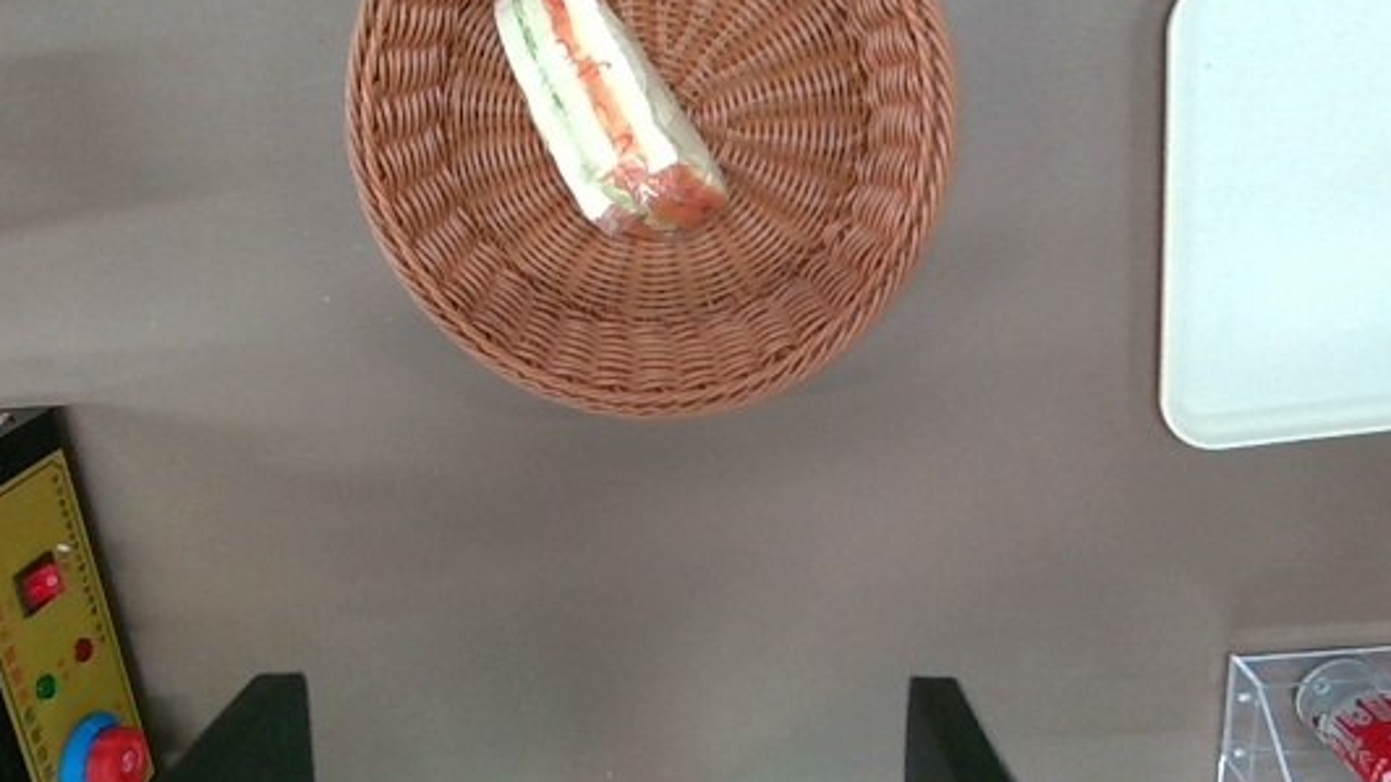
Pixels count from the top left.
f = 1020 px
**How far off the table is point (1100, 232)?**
about 0.0 cm

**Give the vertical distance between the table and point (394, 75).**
about 4.2 cm

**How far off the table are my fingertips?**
about 41.3 cm

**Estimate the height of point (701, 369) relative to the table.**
about 3.9 cm

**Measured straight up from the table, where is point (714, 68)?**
about 1.7 cm

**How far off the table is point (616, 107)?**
about 10.8 cm

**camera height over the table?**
about 55.2 cm

